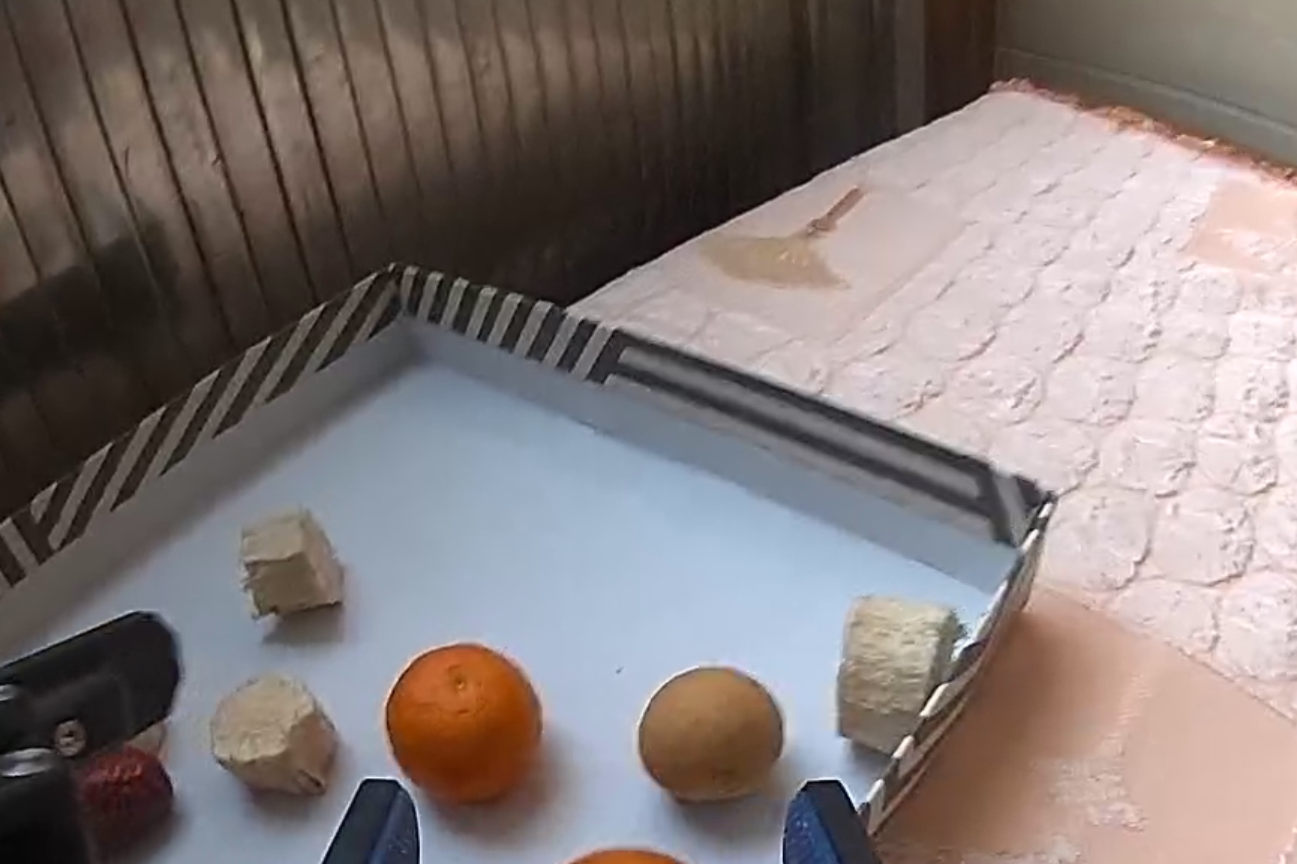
**On the horizontal interval spanning the centers of the orange at column 467, row 722 and the round tan fruit at column 708, row 735, which end, left or right, is the round tan fruit at column 708, row 735 at?**
right

**If the round tan fruit at column 708, row 735 were slid straight toward the orange at column 467, row 722, would it move left or right across the image?**
left

